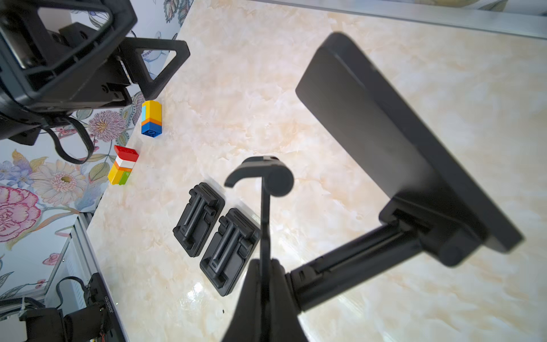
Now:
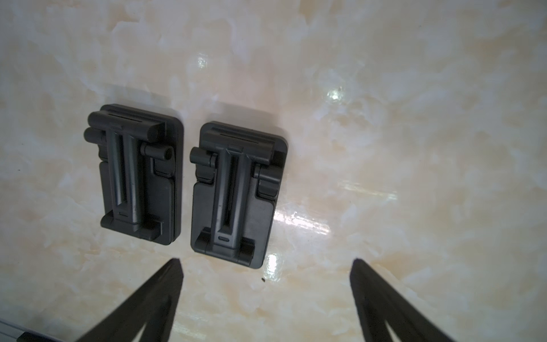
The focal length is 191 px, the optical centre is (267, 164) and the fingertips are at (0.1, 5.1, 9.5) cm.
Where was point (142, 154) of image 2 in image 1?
[203, 208]
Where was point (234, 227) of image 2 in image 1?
[220, 262]
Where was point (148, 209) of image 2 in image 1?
[193, 233]
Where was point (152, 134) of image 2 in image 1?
[211, 202]
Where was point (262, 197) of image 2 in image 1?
[239, 254]
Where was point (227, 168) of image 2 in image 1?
[229, 232]
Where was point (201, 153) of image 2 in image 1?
[224, 220]
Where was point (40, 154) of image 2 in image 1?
[169, 187]
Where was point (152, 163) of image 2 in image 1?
[205, 214]
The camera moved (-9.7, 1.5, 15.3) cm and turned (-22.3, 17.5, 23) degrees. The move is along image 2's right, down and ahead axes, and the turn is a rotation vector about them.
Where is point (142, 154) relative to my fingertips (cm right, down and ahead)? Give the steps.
Match in image 1: (203, 208)
Lens distortion: small, but non-square pixels can throw off triangulation
Depth by eye ≈ 14.5 cm
Right of the camera ≈ -9.5 cm
Down from the camera ≈ -0.6 cm
Offset = (right, down, depth) − fingertips = (-9.5, -0.6, 14.5) − (0.1, 5.1, 9.5) = (-9.6, -5.7, 5.0) cm
If I closed now, would that point be between the fingertips? no
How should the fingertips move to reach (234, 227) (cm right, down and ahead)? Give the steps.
Match in image 1: (220, 262)
Lens distortion: small, but non-square pixels can throw off triangulation
Depth by eye ≈ 14.7 cm
Right of the camera ≈ -2.5 cm
Down from the camera ≈ 4.5 cm
Offset = (right, down, depth) − fingertips = (-2.5, 4.5, 14.7) − (0.1, 5.1, 9.5) = (-2.6, -0.6, 5.2) cm
If I closed now, would that point be between the fingertips? no
